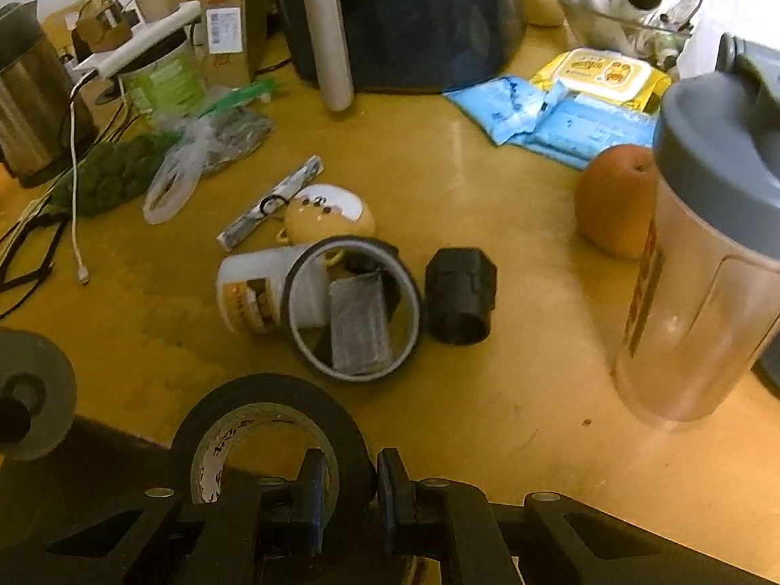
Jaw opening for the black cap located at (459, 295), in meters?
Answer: 0.043 meters.
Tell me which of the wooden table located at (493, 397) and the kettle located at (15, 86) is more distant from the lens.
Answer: The kettle.
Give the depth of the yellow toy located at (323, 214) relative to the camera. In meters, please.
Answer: 0.346 meters.
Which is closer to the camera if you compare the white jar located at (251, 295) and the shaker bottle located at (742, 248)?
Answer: The shaker bottle.
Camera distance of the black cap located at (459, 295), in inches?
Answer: 11.3 inches.
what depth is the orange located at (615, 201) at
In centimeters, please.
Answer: 28.6 centimeters.
